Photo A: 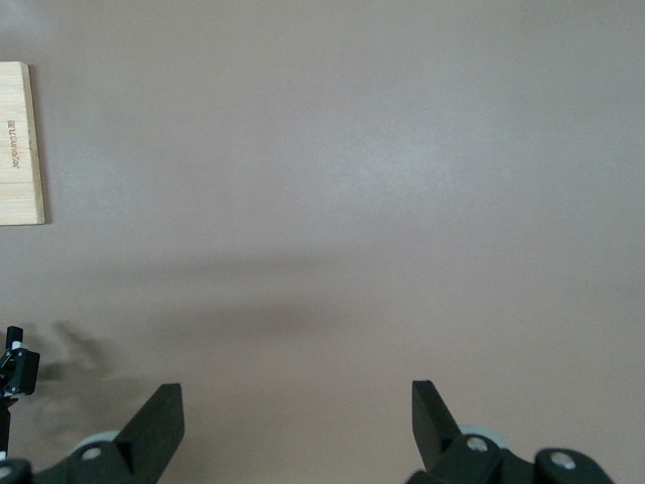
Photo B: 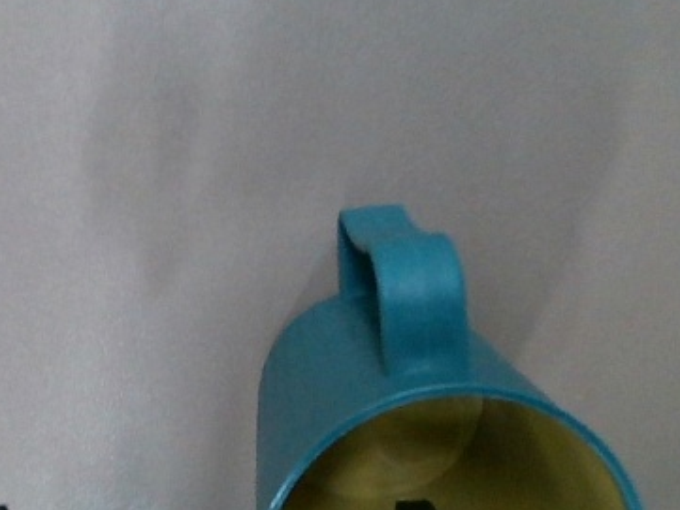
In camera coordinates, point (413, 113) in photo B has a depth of 22.5 centimeters.
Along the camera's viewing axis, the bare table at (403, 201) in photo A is 59.0 centimeters out.
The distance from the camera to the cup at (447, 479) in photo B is 23.1 centimeters.
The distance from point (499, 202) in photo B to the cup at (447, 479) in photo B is 8.7 centimeters.
